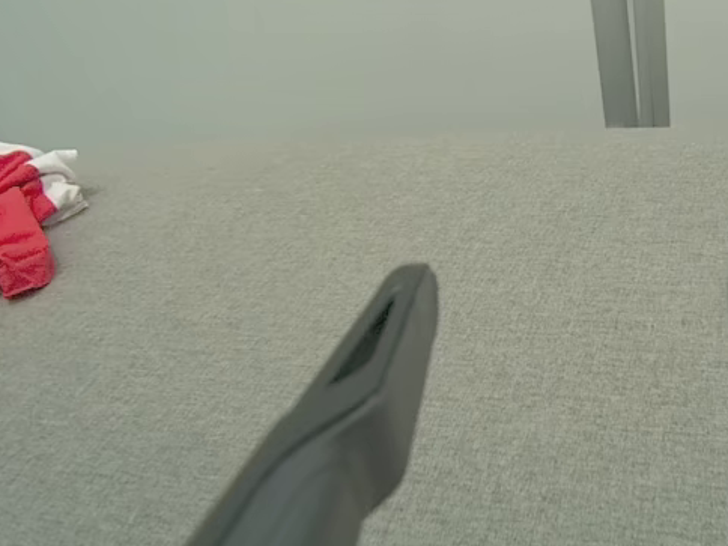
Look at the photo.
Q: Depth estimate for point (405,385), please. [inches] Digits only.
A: 3.7
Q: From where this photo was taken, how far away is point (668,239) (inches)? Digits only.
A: 13.2
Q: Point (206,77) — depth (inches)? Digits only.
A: 40.9
